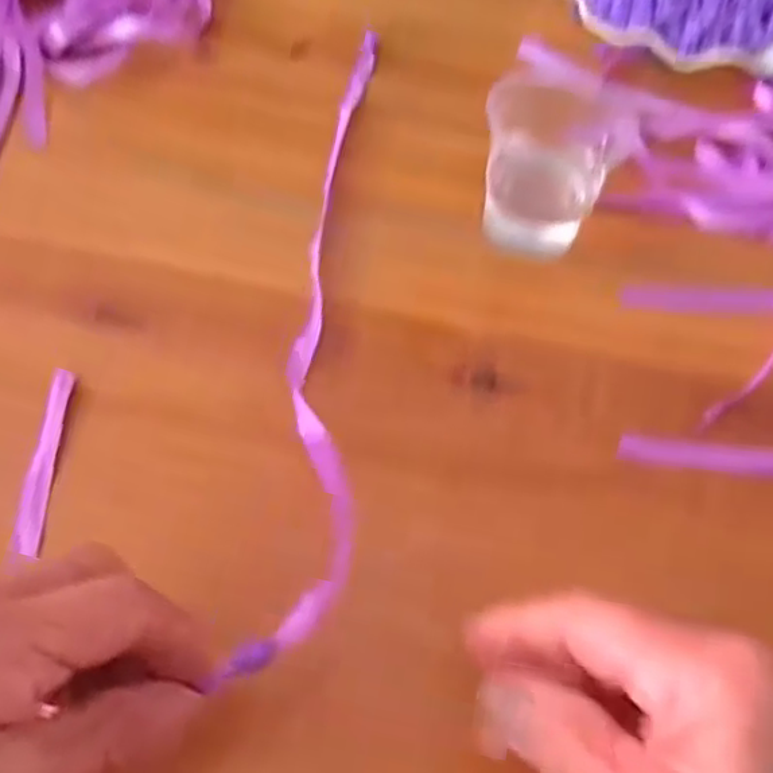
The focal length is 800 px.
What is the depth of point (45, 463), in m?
0.305
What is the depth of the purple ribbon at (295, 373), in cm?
34.9
